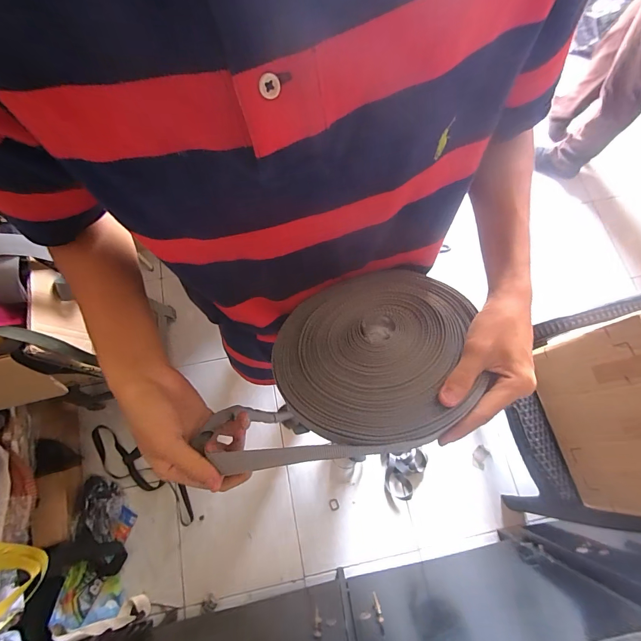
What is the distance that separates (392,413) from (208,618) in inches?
51.85

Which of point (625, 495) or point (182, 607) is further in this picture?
point (182, 607)

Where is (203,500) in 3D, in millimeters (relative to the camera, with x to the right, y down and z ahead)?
(-409, 627, 1203)

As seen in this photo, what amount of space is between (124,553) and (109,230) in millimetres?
1236

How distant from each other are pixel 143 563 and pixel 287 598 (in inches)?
19.75

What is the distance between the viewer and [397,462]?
1220mm

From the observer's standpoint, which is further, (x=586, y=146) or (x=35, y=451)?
(x=586, y=146)

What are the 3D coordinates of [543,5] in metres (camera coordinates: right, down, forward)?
(0.122, -0.172, 0.189)

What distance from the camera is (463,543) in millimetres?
1215

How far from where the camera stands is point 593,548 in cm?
84.4

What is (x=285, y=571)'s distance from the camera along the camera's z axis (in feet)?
3.72

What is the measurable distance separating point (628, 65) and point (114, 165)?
64.01 inches

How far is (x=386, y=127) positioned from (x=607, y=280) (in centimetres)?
176.6

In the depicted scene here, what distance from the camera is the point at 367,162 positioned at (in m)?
0.23

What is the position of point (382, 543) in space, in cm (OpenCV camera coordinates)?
(21.3, 76.9, 118.8)

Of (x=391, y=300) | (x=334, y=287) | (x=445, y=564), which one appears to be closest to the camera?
(x=391, y=300)

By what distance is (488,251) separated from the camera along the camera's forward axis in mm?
343

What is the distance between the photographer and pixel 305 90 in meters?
0.17

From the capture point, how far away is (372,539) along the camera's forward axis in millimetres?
1191

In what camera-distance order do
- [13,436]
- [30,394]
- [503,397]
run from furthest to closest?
[13,436] > [30,394] > [503,397]

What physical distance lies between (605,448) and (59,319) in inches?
49.19

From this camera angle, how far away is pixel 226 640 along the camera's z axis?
1114 mm

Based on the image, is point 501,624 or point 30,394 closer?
point 30,394
